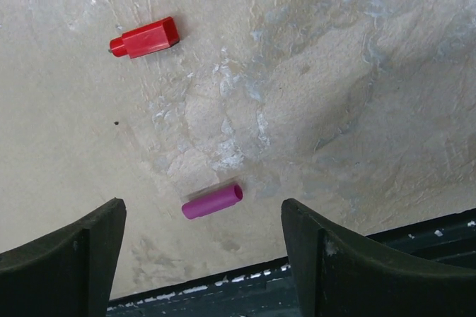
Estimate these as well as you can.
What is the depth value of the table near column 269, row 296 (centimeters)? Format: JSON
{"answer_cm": 24.2}
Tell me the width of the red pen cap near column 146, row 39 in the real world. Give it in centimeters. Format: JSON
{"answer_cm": 1.2}
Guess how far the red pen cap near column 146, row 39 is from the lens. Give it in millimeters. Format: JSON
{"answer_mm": 142}
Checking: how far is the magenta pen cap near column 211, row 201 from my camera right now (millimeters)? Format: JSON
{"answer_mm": 194}
